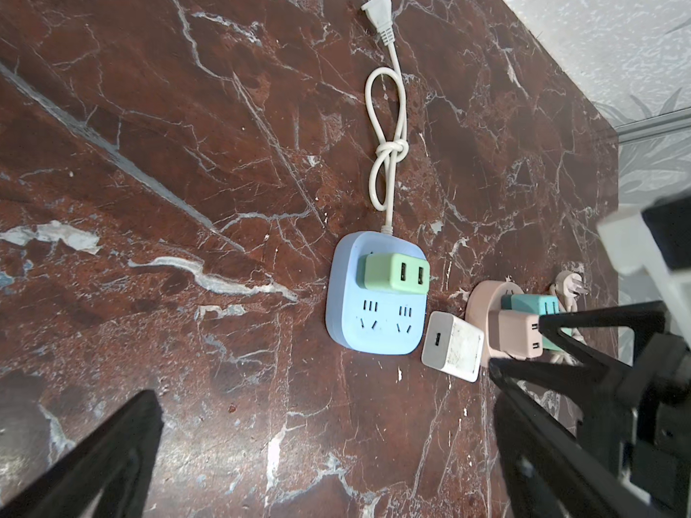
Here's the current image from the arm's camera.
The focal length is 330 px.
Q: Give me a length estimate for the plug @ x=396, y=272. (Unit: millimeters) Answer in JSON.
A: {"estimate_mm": 50}
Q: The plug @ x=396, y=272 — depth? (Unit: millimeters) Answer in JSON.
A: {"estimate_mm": 243}
